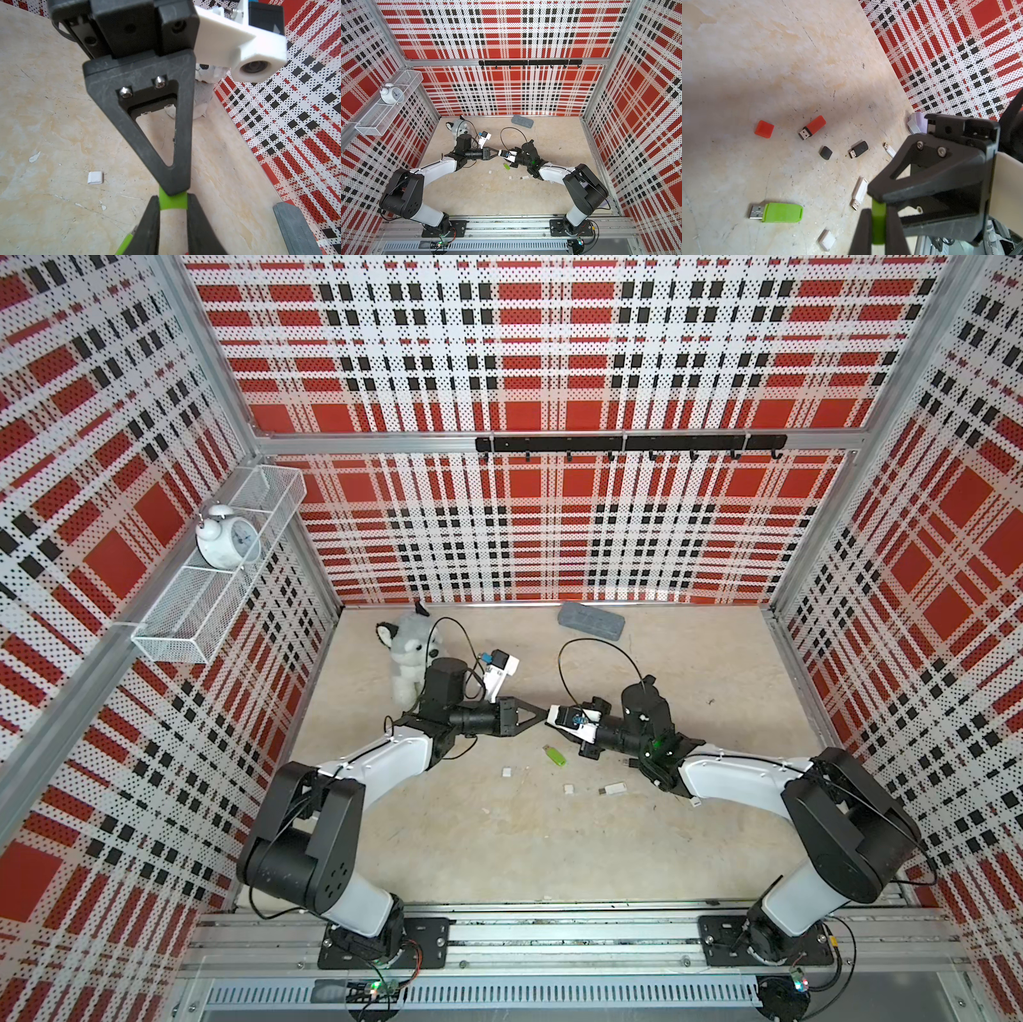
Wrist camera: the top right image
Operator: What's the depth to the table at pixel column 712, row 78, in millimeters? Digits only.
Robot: 218
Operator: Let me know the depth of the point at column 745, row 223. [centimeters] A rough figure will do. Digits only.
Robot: 20
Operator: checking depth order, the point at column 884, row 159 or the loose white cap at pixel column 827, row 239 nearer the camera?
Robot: loose white cap at pixel column 827, row 239
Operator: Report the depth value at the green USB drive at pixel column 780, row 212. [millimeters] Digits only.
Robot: 214
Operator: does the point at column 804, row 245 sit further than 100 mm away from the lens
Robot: Yes.
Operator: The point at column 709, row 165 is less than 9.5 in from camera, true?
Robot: Yes.
